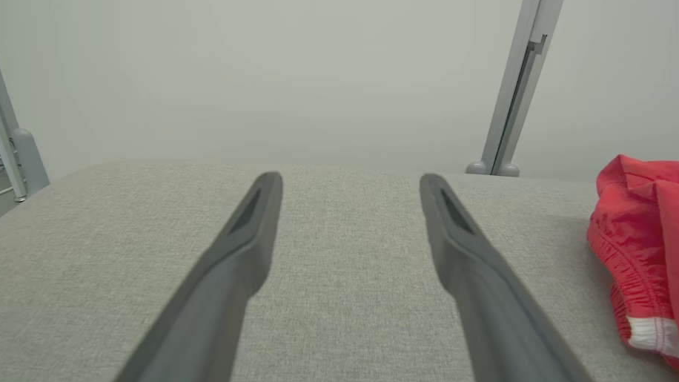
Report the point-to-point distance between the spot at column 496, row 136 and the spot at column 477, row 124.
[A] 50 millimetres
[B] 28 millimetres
A

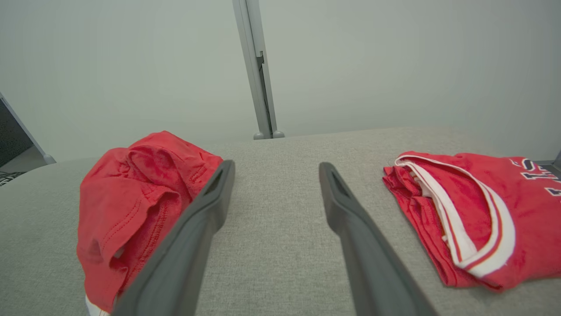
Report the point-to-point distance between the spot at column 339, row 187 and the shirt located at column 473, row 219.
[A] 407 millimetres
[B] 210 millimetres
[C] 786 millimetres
B

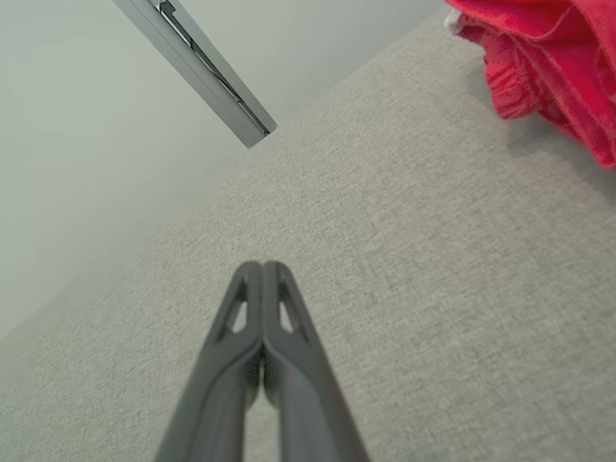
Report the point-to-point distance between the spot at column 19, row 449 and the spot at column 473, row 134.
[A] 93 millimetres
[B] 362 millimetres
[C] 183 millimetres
B

